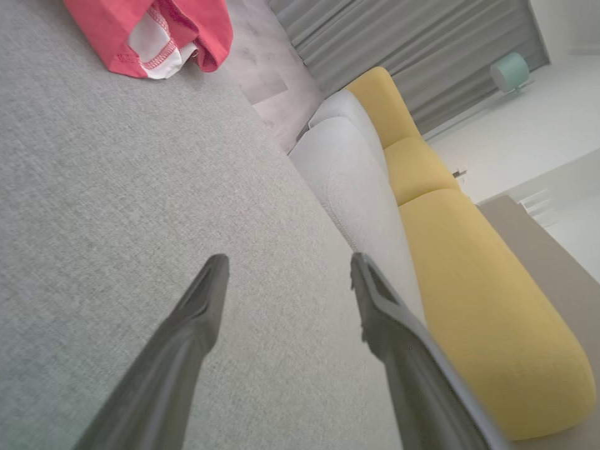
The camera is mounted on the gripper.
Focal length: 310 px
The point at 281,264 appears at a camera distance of 26.3 cm.
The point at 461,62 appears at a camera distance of 323.8 cm.
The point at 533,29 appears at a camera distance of 301.5 cm.
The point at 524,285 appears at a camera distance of 91.4 cm.
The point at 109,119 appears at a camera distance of 18.0 cm.
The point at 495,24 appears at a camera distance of 304.5 cm.
